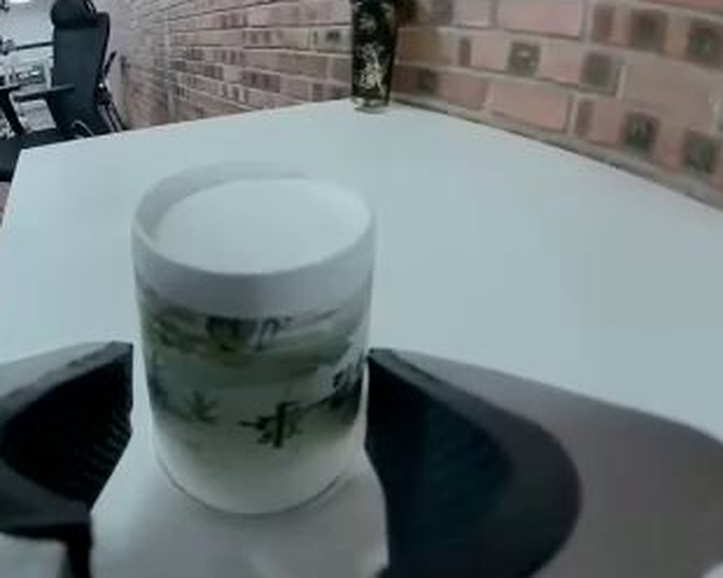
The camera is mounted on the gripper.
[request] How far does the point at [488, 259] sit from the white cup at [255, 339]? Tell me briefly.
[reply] The distance is about 197 mm.
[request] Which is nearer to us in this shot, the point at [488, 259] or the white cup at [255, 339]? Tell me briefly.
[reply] The white cup at [255, 339] is the nearer one.
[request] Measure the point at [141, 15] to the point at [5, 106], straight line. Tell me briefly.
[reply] Best guess: 1003 mm.
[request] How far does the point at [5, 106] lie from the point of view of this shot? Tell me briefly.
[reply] Approximately 899 mm.
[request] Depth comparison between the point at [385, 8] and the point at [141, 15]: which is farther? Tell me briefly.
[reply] I think the point at [141, 15].
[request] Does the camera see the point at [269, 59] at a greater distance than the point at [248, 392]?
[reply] Yes.
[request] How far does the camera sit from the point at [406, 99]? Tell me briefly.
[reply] Roughly 579 mm from the viewpoint.
